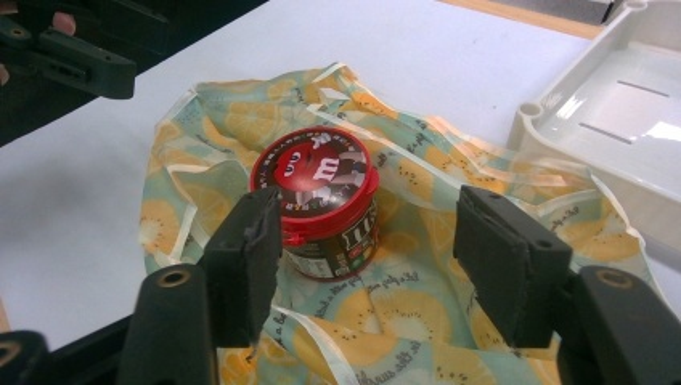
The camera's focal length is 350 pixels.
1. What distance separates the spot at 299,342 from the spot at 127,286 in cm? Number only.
16.2
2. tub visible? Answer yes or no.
yes
